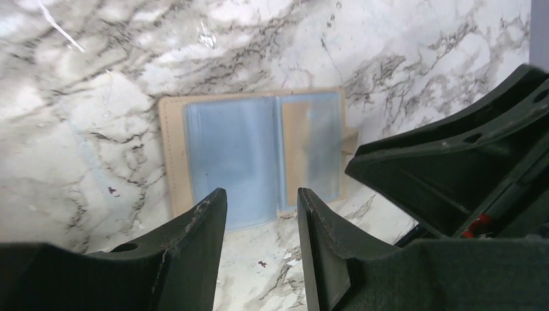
Estimate depth: the point at (55, 190). Report lengths in m.
0.160
How far do you reckon the point at (473, 93) is from the point at (67, 37) in m?
0.438
Depth reading at the point at (473, 93) in m?
0.372
i need the depth for the point at (325, 269)
Report lengths in m.
0.080
between the point at (67, 37) and the point at (311, 69) which is further from camera
point at (311, 69)
I want the one farther from the camera, the point at (242, 167) or the point at (166, 131).
point at (242, 167)
